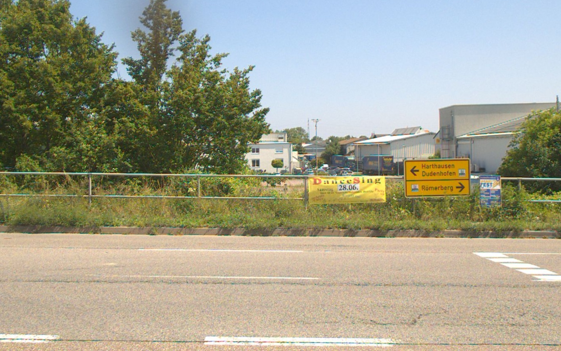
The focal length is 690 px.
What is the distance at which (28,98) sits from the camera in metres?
21.6

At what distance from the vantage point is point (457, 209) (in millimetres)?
16588

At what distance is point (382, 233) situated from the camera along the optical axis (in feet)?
52.8

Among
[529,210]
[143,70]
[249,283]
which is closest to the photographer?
[249,283]

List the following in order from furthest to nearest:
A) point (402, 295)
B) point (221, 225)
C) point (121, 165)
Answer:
point (121, 165)
point (221, 225)
point (402, 295)

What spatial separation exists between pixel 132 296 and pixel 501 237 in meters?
10.8

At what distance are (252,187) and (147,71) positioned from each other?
550 cm

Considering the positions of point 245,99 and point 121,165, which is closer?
point 121,165

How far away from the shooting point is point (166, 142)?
21.4 meters

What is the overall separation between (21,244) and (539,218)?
13.5 metres

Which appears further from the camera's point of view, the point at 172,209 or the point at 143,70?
the point at 143,70

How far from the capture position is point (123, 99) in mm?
21514

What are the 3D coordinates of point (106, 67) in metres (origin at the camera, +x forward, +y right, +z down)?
(23.27, -5.92, -3.52)

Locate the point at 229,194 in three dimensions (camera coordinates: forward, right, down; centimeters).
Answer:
(2019, -149, 53)

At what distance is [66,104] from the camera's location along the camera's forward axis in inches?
919

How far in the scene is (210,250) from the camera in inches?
488

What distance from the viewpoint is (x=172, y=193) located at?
19698 millimetres

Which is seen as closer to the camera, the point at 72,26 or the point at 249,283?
the point at 249,283

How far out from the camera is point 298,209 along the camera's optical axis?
1887cm

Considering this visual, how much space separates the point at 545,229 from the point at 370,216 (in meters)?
4.52

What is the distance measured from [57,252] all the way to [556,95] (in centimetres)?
5700

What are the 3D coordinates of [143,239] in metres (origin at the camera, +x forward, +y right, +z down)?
(14.44, -2.88, 1.28)

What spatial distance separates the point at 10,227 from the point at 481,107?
60.9m
